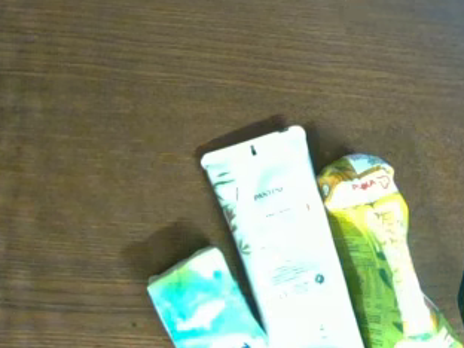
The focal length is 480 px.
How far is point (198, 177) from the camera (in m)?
0.353
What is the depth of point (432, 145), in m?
0.375
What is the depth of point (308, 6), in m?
0.393
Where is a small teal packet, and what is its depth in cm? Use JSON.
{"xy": [210, 323], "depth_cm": 30.4}
